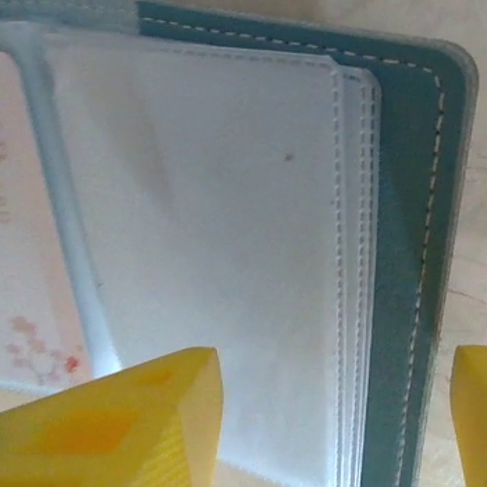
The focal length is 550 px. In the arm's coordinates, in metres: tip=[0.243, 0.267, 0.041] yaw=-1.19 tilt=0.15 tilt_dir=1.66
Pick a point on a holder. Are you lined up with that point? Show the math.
Holder: pixel (409, 252)
Spot straight below the gripper: (348, 301)
Gap right in the image ≈ 0.011 m
Gap up in the image ≈ 0.009 m
Image right, in the arm's axes = (cos(yaw), sin(yaw)) = (cos(-1.19), sin(-1.19)) = (0.372, -0.928)
Image up, in the arm's axes = (-sin(yaw), cos(yaw)) = (0.928, 0.372)
Move = gap right × image right + gap up × image up = 0.011 × (0.372, -0.928) + 0.009 × (0.928, 0.372) = (0.012, -0.007) m
Goal = tip + move = (0.243, 0.267) + (0.012, -0.007) = (0.255, 0.260) m
Distance to move = √(0.012² + (-0.007)²) = 0.014 m
Lined up (within 0.02 m)? 0.014 < 0.02, so yes
